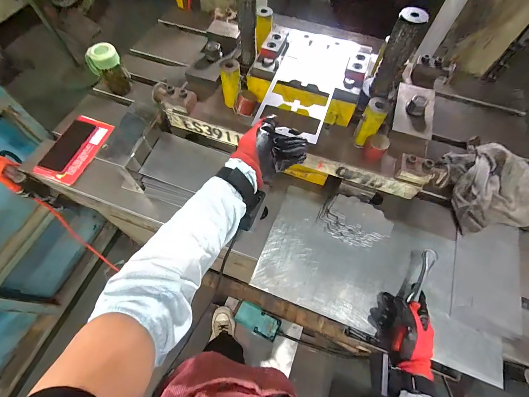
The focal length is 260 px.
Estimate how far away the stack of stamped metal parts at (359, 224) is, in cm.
57.9
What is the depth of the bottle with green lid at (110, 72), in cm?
73.1
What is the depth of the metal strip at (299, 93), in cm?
52.4
